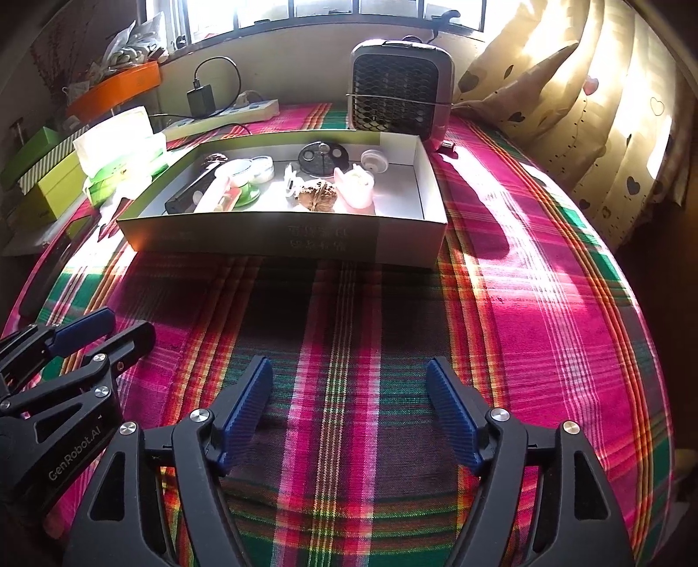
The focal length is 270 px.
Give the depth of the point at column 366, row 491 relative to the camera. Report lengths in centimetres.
8.7 centimetres.
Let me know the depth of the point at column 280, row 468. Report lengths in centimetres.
9.3 centimetres.
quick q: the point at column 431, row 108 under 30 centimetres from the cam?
Yes.
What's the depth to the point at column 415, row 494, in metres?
0.085 metres.
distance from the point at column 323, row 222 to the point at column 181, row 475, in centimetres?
12.8 centimetres.
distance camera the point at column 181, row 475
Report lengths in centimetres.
4.6 centimetres.
